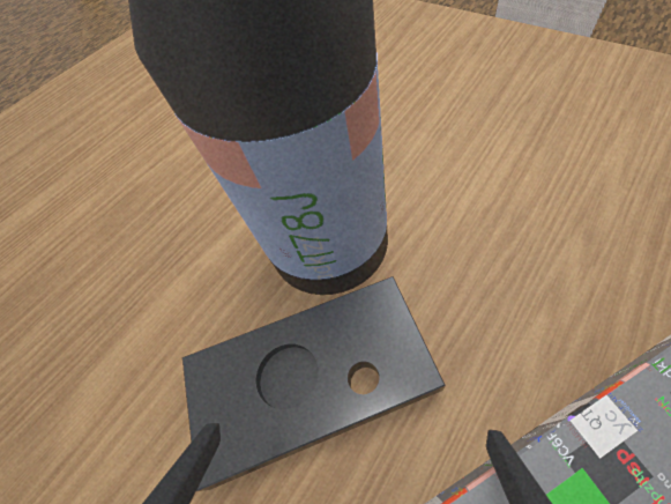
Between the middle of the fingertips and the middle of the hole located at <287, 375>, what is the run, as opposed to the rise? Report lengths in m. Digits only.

0.033

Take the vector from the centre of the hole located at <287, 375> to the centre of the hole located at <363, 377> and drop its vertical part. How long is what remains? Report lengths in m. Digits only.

0.026

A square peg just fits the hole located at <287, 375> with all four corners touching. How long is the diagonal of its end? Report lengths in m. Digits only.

0.022

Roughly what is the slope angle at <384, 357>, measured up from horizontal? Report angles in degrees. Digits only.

0

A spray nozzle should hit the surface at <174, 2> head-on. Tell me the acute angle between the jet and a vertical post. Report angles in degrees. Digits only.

63

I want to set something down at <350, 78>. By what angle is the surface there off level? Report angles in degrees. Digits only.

90

